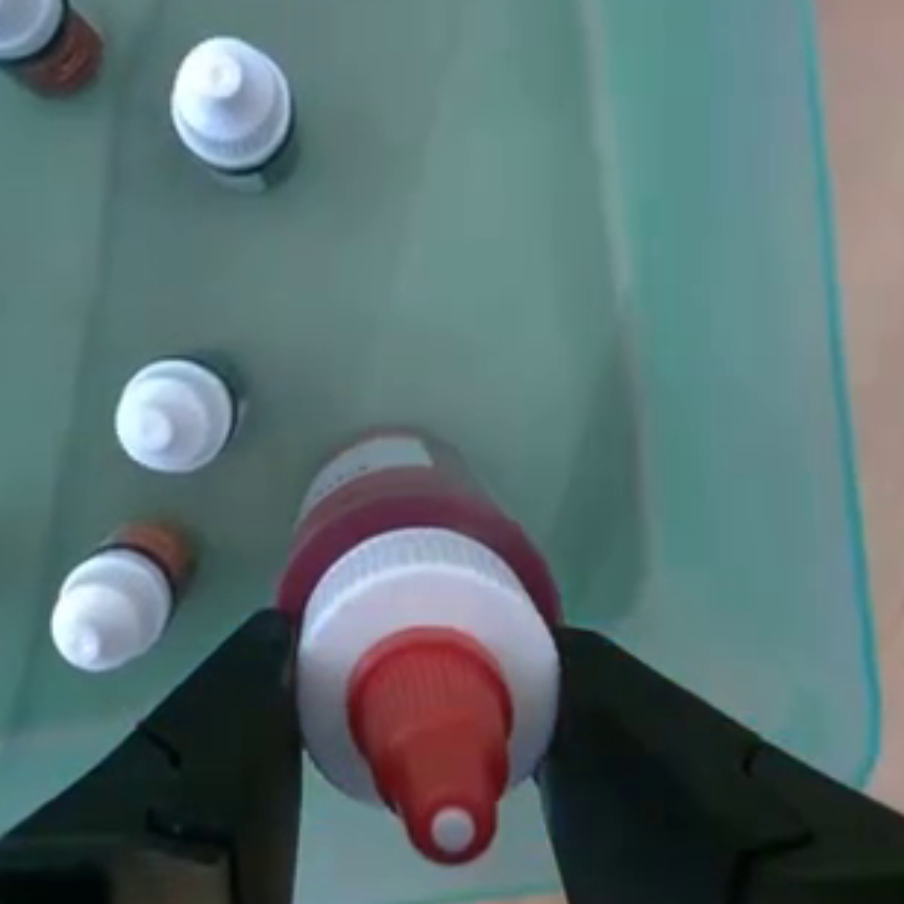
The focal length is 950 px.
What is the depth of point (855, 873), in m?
0.055
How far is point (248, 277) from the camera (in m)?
0.173
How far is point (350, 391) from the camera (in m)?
0.177
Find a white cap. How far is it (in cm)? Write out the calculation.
Position in the image: (233, 107)
Endpoints: (171, 104), (292, 104)
Size in the image = 292 - 171 = 121 px
Real size: about 1.7 cm
Distance from the camera = focal length * real size / size in the image = 950 * 1.7 / 121 = 13.3 cm
